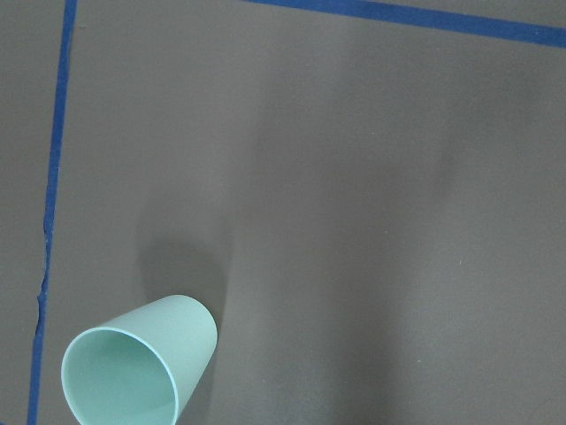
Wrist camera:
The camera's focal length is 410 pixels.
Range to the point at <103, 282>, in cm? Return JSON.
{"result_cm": 32}
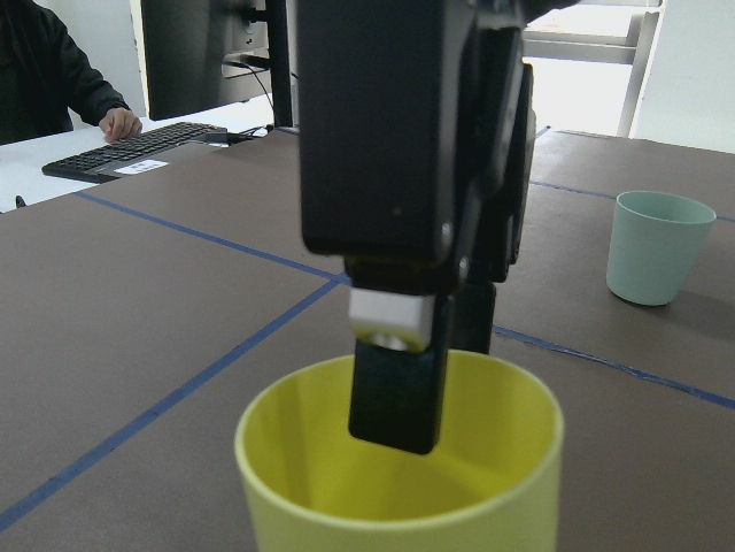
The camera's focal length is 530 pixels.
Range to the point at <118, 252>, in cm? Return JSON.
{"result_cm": 52}
